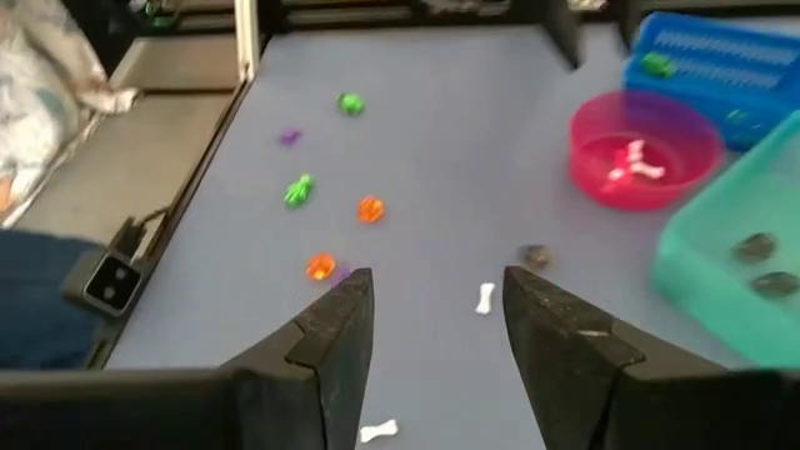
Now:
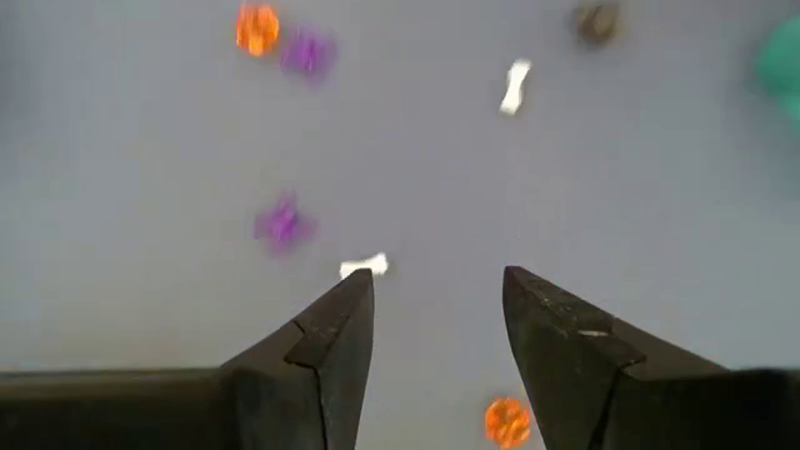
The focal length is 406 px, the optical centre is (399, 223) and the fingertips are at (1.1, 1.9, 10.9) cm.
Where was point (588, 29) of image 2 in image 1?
[529, 259]
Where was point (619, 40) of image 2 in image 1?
[553, 266]
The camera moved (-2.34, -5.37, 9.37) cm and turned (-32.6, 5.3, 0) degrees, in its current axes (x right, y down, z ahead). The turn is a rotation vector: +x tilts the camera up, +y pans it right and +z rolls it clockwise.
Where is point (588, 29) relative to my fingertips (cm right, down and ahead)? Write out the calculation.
In image 1: (529, 259)
Lens distortion: small
Corrected for the turn = (529, 259) rotated by (32.6, -5.3, 0) degrees = (501, 14)
Shift in x = 501 - 588 = -87 px
Pixels from centre = 501 - 399 = 102 px
Depth = (focal length * move right - pixels from centre * move ahead) / shift = (406 * (-2.34) - 102 * 9.37) / (-87) = (-950.04 - 955.74) / (-87) = -1905.78 / (-87) = 21.9 cm
Right of the camera: about 10.4 cm
Down from the camera: about -10.6 cm
Offset = (right, down, depth) - fingertips = (10.4, -10.6, 21.9) - (1.1, 1.9, 10.9) = (9.3, -12.5, 11.0) cm
Is that point where the fingertips would close? no
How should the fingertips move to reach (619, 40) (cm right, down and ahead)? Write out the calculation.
In image 1: (553, 266)
Lens distortion: small
Corrected for the turn = (553, 266) rotated by (32.6, -5.3, 0) degrees = (525, 23)
Shift in x = 525 - 619 = -94 px
Pixels from centre = 525 - 399 = 126 px
Depth = (focal length * move right - pixels from centre * move ahead) / shift = (406 * (-2.34) - 126 * 9.37) / (-94) = (-950.04 - 1180.62) / (-94) = -2130.66 / (-94) = 22.7 cm
Right of the camera: about 12.5 cm
Down from the camera: about -10.4 cm
Offset = (right, down, depth) - fingertips = (12.5, -10.4, 22.7) - (1.1, 1.9, 10.9) = (11.4, -12.3, 11.8) cm
Is that point where the fingertips would close? no
